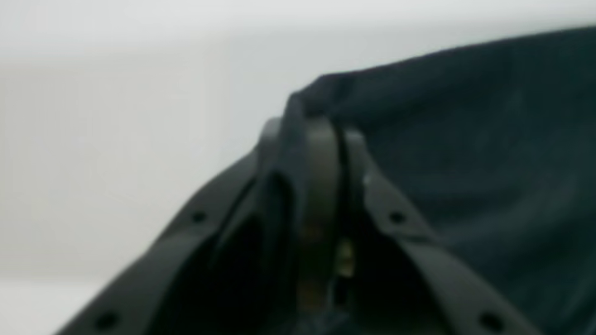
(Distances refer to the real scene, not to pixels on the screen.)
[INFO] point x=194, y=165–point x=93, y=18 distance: 7.0 centimeters.
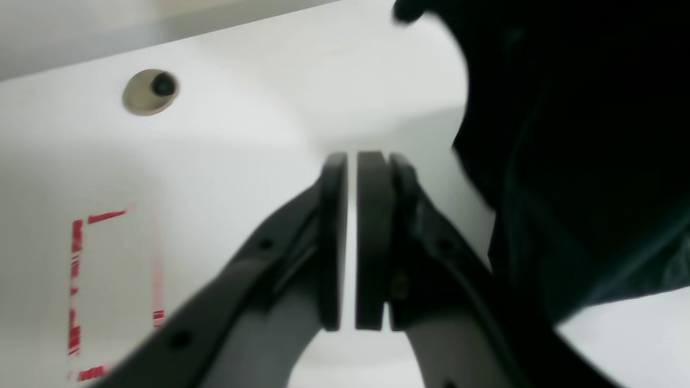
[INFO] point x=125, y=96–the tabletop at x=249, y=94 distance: 15.0 centimeters.
